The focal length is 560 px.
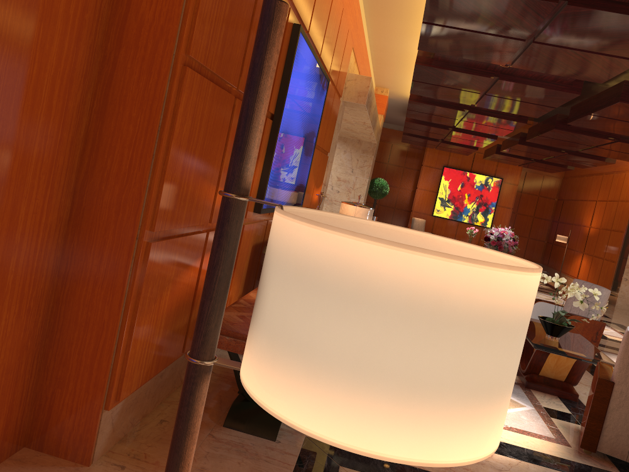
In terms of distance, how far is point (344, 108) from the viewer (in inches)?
345

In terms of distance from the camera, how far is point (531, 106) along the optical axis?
847cm

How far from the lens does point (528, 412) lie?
459cm

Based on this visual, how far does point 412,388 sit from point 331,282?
12 centimetres

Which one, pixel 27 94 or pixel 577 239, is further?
pixel 577 239

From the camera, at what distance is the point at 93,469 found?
8.27 ft

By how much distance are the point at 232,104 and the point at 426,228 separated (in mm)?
16450

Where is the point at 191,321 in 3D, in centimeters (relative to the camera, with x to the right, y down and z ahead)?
(-74, 51, 337)

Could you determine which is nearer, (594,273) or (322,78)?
(322,78)

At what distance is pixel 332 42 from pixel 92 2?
4046 mm

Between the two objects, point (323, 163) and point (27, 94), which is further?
point (323, 163)

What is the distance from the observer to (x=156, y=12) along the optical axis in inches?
92.5

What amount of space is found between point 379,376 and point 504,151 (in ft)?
50.0

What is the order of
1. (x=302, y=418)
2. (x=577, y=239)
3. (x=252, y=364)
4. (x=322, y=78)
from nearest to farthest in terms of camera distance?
(x=302, y=418) < (x=252, y=364) < (x=322, y=78) < (x=577, y=239)

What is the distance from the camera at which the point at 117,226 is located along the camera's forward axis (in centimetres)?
244

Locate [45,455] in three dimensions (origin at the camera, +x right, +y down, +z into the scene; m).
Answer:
(-1.22, 0.99, 2.55)

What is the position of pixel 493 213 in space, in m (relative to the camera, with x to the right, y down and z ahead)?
(5.99, -0.76, 18.62)

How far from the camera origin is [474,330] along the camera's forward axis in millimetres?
503

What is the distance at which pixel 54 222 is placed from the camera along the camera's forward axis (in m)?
2.37

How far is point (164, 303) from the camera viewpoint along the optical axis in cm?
284

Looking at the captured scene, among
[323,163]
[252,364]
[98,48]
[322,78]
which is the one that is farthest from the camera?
[323,163]

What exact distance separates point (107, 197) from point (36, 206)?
0.99 feet

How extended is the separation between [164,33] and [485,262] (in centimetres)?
220
